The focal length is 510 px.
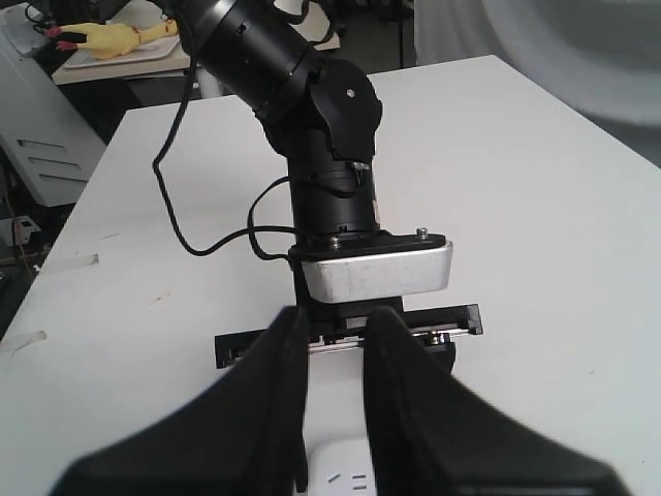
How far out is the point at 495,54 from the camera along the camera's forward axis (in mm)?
987

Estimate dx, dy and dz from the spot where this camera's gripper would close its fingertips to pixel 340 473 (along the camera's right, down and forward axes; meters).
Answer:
(0.005, 0.110, 0.177)

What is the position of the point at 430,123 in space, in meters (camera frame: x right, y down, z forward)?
(0.144, -0.147, 0.732)

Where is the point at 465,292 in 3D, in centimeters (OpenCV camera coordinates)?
(11.9, 5.8, 44.6)

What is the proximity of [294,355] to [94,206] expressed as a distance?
2.068ft

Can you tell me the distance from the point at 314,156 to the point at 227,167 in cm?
41.4

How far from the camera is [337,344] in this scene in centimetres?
31.0

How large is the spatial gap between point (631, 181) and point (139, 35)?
1.12 m

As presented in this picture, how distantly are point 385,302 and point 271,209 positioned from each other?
0.32m

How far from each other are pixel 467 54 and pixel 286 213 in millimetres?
692

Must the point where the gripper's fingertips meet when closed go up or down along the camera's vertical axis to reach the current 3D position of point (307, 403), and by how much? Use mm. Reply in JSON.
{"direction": "down", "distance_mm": 94}

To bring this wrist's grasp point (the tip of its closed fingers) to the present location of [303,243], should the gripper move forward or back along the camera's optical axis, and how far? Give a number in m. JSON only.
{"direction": "forward", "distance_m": 0.178}

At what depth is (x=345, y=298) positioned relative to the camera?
10.08 inches

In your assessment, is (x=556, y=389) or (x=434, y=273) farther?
(x=556, y=389)

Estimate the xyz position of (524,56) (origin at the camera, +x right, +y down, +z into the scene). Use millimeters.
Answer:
(354, -309, 934)

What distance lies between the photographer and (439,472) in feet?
0.18

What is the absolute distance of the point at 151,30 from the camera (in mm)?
1268

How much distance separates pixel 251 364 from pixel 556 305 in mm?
393

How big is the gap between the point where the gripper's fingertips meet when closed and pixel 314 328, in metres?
0.17

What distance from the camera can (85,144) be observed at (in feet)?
4.83

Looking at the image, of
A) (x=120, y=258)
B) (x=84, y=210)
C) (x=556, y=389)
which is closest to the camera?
(x=556, y=389)

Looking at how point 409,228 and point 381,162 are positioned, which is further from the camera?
point 381,162

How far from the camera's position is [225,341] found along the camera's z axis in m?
0.32

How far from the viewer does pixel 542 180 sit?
1.893 feet

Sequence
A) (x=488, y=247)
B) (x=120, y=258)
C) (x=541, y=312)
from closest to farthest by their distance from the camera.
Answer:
(x=541, y=312)
(x=488, y=247)
(x=120, y=258)

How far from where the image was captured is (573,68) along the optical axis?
860 millimetres

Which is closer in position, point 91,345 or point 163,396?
point 163,396
